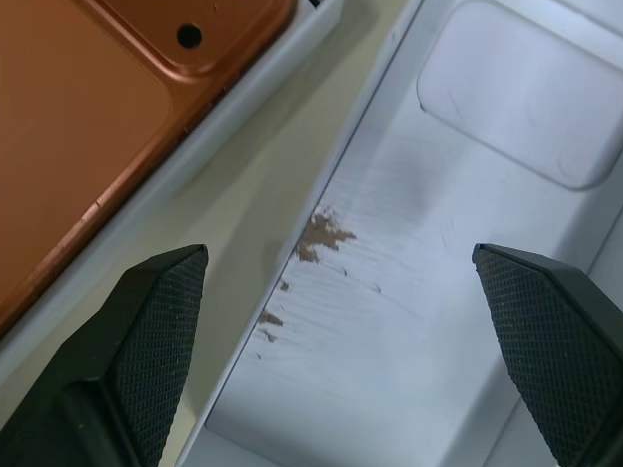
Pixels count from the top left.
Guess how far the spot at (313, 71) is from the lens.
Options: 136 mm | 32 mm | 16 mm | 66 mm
136 mm
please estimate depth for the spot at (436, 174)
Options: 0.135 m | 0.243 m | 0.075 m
0.135 m
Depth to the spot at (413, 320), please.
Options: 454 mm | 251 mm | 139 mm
139 mm
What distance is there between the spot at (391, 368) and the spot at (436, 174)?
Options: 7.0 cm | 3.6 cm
7.0 cm
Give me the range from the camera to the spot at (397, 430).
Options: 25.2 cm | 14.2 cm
14.2 cm
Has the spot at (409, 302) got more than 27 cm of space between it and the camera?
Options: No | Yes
No
